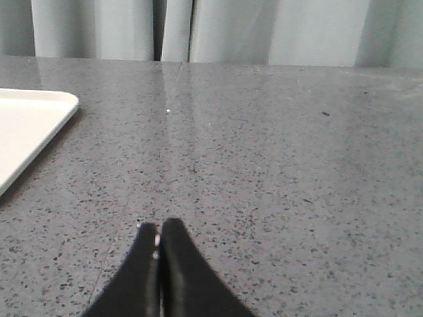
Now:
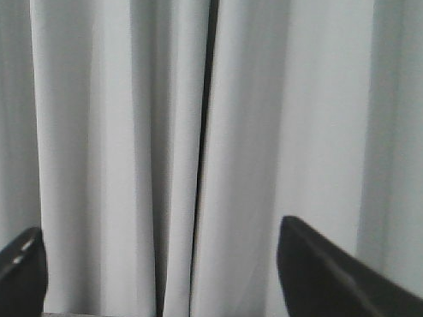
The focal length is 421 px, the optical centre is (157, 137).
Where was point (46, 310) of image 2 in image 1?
[39, 55]
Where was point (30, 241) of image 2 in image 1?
on the gripper
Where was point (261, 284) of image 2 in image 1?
[267, 28]
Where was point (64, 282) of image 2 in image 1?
[56, 25]
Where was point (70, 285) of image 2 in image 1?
[63, 30]
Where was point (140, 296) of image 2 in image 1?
[138, 36]
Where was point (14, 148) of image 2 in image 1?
out of view
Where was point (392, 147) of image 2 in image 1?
out of view
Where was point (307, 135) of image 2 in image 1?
out of view
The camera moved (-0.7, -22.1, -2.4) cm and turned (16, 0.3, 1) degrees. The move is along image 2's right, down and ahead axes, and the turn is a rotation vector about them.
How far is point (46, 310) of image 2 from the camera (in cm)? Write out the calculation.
Match in image 1: (39, 55)
Lens distortion: small
With the camera's turn undone = (39, 55) rotated by (-16, -0.3, -1) degrees = (38, 176)
Parallax in y = 176 - 310 = -134 px
Pixels from centre = 176 - 137 = 39 px
Depth = (focal length * move down - pixels from centre * move ahead) / parallax = (421 * (-22.1) - 39 * (-2.4)) / (-134) = (-9304.1 - (-93.6)) / (-134) = -9210.5 / (-134) = 68.7 cm
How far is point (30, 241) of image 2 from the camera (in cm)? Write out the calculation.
Match in image 1: it moves with the camera, so can't triangulate
Depth ~ 10.1 cm
